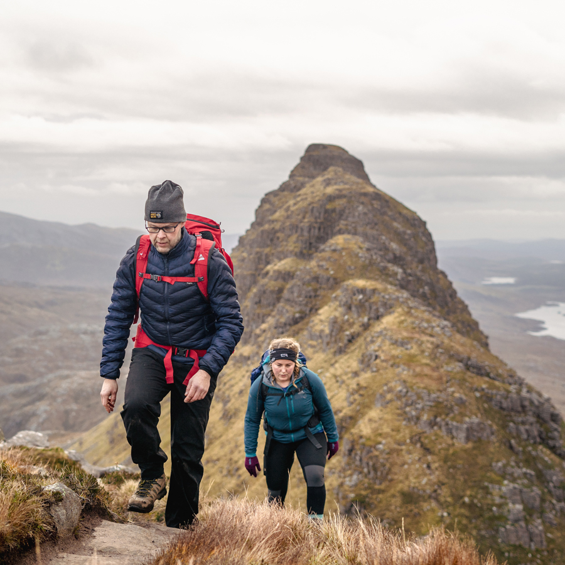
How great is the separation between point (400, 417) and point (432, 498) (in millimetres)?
15035

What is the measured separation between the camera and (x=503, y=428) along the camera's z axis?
244 ft

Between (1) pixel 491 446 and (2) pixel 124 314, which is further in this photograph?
(1) pixel 491 446

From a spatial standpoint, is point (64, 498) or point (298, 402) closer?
point (64, 498)

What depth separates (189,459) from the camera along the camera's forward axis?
7117mm

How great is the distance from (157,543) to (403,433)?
74.6 metres

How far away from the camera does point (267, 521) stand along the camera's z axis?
256 inches

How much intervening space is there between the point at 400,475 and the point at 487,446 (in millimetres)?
14441

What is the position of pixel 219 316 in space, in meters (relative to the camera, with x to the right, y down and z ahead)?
(-0.99, 0.54, 7.00)

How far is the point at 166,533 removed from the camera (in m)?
7.12

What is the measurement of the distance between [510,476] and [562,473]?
1198 cm

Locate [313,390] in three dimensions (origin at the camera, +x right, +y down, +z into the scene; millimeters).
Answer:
(628, 2177, 9016)

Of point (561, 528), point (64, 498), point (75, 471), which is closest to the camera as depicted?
point (64, 498)

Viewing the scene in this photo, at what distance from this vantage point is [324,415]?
9102mm

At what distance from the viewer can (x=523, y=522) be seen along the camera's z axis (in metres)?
61.8

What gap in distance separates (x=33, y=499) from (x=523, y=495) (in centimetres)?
7559

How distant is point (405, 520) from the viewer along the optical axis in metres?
62.4

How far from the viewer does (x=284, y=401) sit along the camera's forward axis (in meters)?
8.84

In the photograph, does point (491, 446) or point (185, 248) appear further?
point (491, 446)

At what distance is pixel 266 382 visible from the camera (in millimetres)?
8984

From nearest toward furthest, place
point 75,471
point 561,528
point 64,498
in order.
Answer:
1. point 64,498
2. point 75,471
3. point 561,528

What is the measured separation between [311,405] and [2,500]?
538cm

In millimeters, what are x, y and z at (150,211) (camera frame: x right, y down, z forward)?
(-2012, -1080, 6820)
